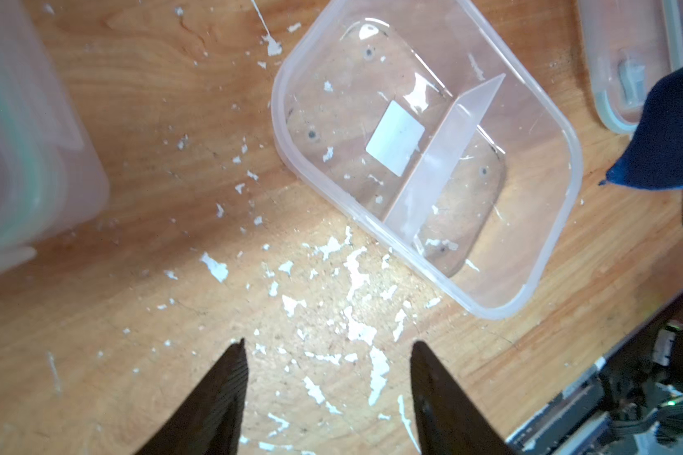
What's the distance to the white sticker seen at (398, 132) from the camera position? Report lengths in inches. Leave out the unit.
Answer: 8.4
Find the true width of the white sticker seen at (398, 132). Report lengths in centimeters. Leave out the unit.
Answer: 3.6
